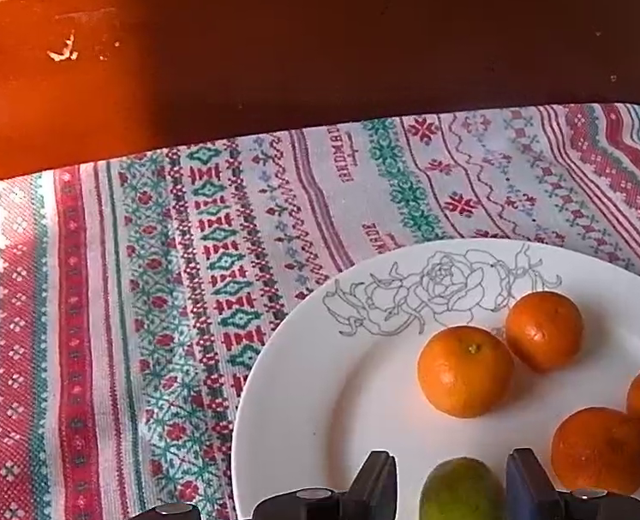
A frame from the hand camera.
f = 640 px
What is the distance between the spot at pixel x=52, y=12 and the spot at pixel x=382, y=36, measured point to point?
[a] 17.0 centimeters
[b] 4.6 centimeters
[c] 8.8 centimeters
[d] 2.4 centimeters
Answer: a
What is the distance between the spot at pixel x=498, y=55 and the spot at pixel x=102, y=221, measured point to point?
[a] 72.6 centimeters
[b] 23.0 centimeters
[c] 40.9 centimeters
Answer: b
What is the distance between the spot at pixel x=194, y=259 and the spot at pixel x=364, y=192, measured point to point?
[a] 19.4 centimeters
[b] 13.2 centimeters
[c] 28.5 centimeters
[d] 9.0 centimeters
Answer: d
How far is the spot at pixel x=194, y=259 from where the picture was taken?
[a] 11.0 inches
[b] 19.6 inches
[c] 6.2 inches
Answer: a
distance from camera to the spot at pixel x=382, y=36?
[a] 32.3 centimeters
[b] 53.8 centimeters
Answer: a
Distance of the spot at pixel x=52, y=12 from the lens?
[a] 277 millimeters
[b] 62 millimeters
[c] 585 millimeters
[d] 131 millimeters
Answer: a
